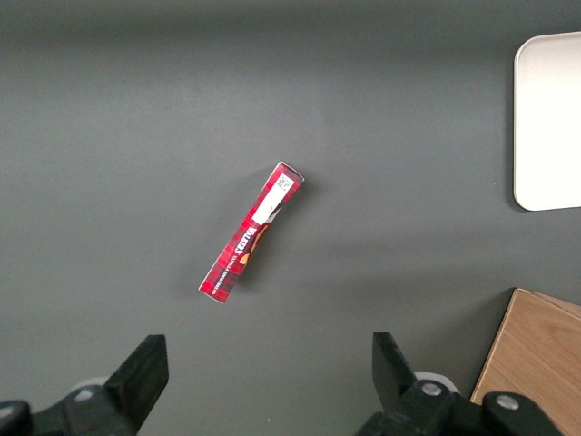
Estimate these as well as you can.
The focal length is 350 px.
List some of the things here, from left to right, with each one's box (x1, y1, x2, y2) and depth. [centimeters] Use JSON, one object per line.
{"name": "red plaid box", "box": [199, 163, 304, 303], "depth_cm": 47.5}
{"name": "white tray", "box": [514, 32, 581, 211], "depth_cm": 53.2}

